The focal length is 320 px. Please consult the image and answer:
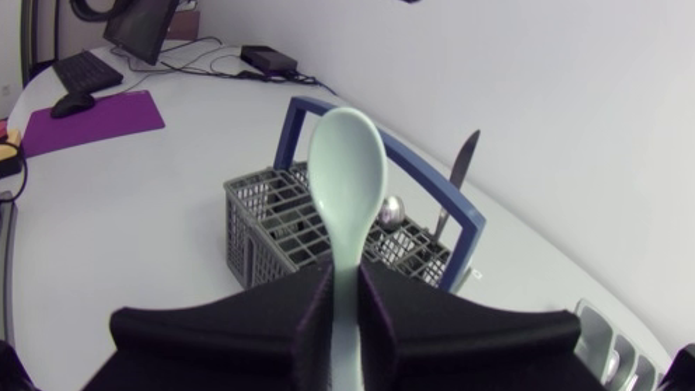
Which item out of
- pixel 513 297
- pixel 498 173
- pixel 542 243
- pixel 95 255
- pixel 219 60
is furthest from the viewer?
pixel 219 60

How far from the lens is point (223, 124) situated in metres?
0.66

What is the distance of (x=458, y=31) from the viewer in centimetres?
65.3

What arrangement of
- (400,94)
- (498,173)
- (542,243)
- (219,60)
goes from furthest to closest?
(219,60), (400,94), (498,173), (542,243)

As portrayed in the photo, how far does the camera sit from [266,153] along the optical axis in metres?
0.60

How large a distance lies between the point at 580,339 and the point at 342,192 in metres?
0.52

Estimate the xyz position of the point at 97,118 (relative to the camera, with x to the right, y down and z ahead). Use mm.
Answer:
(-564, -167, 539)

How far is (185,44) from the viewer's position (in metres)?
1.17

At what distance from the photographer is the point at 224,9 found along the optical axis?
149.8 centimetres

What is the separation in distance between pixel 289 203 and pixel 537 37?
60.9 centimetres

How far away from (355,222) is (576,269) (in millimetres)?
668

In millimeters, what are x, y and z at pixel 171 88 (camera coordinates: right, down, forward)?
(-487, -289, 749)

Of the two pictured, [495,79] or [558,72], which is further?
[495,79]

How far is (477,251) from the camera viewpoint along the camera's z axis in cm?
51.4

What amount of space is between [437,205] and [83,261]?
1.968 feet

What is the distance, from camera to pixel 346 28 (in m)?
0.91

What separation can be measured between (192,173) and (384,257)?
373mm

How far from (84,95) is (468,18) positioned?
94.3 cm

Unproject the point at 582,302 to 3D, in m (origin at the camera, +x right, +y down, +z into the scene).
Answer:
(0.358, 0.168, 0.372)

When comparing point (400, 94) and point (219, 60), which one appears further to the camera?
point (219, 60)

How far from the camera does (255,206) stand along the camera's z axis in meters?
0.31

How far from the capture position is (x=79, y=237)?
31.2cm

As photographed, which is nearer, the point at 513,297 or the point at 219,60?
the point at 513,297
